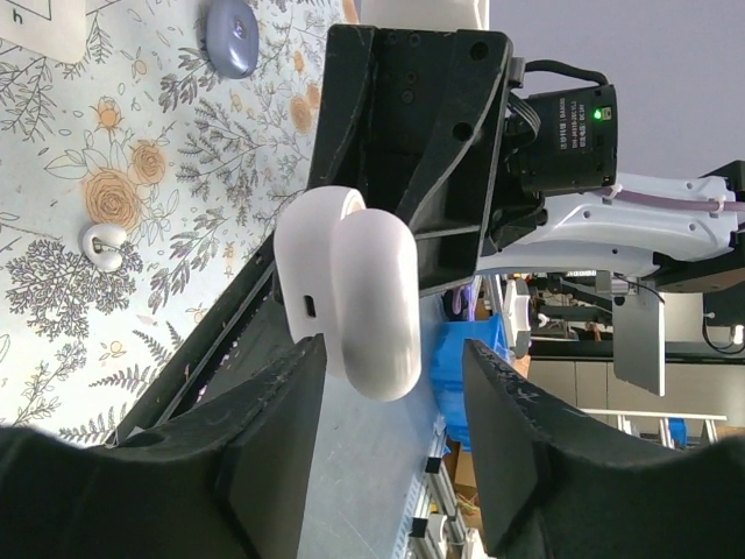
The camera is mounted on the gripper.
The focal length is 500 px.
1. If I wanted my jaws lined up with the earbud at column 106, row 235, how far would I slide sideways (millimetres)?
175 millimetres left
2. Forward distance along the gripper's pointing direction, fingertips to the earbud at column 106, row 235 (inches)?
Roughly 5 inches
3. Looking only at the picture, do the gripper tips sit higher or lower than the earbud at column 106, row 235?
Lower
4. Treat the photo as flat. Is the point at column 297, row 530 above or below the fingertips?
Below
